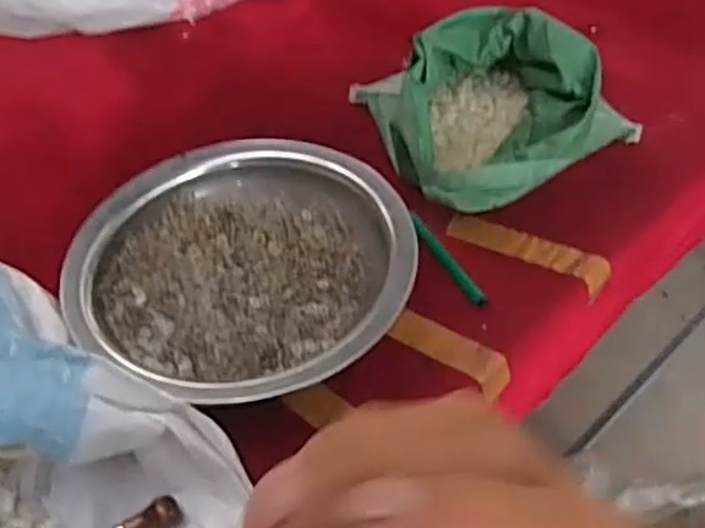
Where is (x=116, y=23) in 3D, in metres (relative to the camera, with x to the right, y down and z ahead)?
(-0.335, -0.342, 1.071)

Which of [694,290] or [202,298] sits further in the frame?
[694,290]

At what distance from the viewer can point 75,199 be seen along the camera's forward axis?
33.18 inches

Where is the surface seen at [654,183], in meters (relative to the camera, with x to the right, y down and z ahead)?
(0.328, -0.087, 0.796)

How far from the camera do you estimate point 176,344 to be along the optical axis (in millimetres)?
627

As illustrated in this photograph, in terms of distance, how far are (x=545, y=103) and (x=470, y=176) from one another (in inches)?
5.26

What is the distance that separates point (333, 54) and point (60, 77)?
0.367m

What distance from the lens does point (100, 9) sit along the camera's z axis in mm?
1049

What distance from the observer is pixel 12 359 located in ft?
1.757

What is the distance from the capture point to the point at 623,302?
81.7 centimetres

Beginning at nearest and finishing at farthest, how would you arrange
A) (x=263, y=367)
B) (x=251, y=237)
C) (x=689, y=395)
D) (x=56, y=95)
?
1. (x=263, y=367)
2. (x=251, y=237)
3. (x=56, y=95)
4. (x=689, y=395)

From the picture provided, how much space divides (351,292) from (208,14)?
60.0 cm

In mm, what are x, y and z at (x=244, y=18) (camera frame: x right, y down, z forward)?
(-154, -350, 1066)

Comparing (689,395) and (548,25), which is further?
(689,395)

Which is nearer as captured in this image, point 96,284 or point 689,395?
point 96,284

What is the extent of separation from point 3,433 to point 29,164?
458 millimetres

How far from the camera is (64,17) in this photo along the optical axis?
3.437 ft

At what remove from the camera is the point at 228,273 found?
0.667 m

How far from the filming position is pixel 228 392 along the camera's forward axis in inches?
22.49

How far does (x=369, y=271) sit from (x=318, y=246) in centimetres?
5.6

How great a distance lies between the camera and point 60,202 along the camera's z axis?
0.838 meters

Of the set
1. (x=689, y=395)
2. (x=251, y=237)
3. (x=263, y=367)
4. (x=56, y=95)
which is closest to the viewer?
(x=263, y=367)

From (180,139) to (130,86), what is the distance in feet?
0.467
